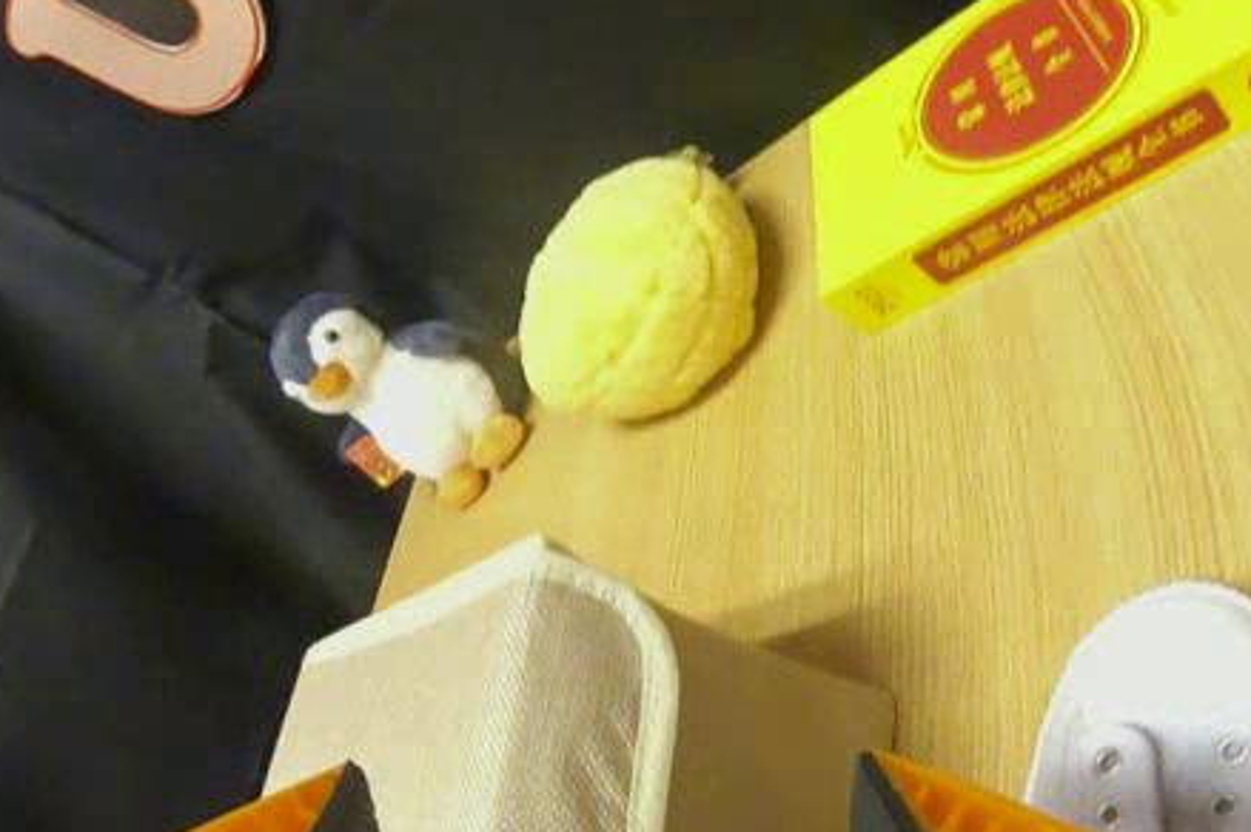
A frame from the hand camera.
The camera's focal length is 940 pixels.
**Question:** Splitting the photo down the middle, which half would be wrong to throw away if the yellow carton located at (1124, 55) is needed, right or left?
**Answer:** right

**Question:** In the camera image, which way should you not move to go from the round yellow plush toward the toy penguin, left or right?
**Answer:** right

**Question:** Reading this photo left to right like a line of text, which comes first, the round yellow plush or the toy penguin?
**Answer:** the toy penguin

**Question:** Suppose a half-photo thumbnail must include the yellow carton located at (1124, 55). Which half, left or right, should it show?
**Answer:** right

